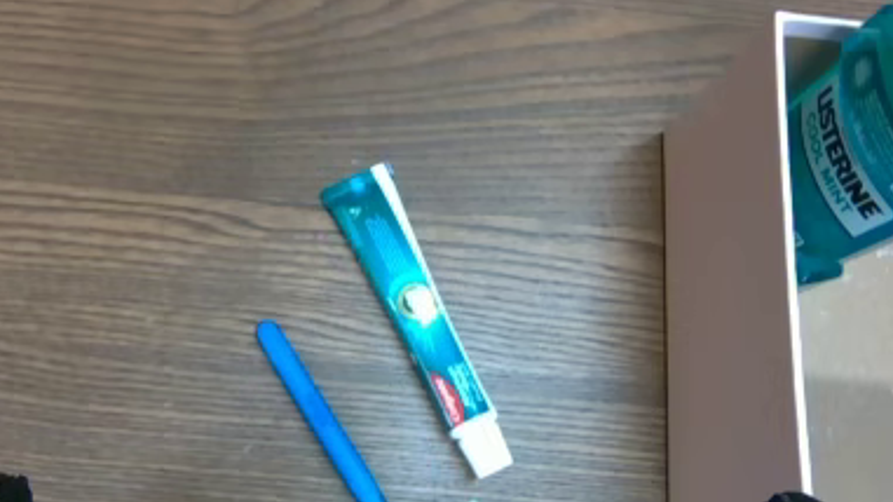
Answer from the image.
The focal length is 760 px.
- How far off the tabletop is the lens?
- The lens's height over the tabletop is 0.329 m.
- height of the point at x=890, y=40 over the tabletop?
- Measured up from the tabletop, the point at x=890, y=40 is at 0.129 m.
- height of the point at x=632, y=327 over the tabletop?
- The point at x=632, y=327 is 0.000 m above the tabletop.
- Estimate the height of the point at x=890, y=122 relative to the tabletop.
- The point at x=890, y=122 is 0.121 m above the tabletop.
